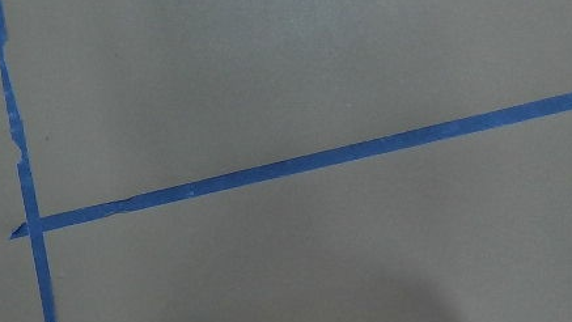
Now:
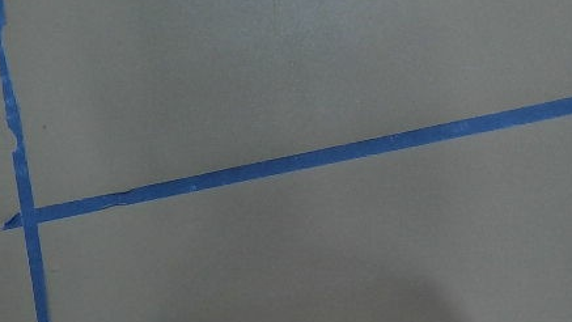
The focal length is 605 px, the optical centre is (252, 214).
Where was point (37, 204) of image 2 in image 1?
[42, 214]
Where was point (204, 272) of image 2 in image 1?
[204, 276]
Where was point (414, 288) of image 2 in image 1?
[408, 287]
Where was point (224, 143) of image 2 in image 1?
[220, 149]
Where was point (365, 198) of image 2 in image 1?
[359, 200]
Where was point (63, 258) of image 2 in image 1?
[68, 265]
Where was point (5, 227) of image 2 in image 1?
[12, 236]
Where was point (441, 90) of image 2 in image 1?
[431, 93]
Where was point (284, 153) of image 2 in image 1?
[279, 158]
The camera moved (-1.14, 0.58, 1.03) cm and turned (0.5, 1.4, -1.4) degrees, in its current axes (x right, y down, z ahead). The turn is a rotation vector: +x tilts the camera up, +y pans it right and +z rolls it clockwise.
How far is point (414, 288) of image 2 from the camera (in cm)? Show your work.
In image 1: (408, 287)
Lens distortion: small
With the camera's turn undone = (408, 287) rotated by (-0.5, -1.4, 1.4) degrees = (391, 296)
Disparity in x = 391 - 414 = -23 px
Pixels from centre = 391 - 252 = 139 px
Depth = (focal length * move right - pixels from centre * move ahead) / disparity = (605 * (-1.14) - 139 * 1.03) / (-23) = (-689.7 - 143.17) / (-23) = -832.87 / (-23) = 36.2 cm
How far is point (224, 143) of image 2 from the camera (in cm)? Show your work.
In image 1: (220, 149)
Lens distortion: small
With the camera's turn undone = (220, 149) rotated by (-0.5, -1.4, 1.4) degrees = (207, 153)
Disparity in x = 207 - 224 = -17 px
Pixels from centre = 207 - 252 = -45 px
Depth = (focal length * move right - pixels from centre * move ahead) / disparity = (605 * (-1.14) - (-45) * 1.03) / (-17) = (-689.7 - (-46.35)) / (-17) = -643.35 / (-17) = 37.8 cm
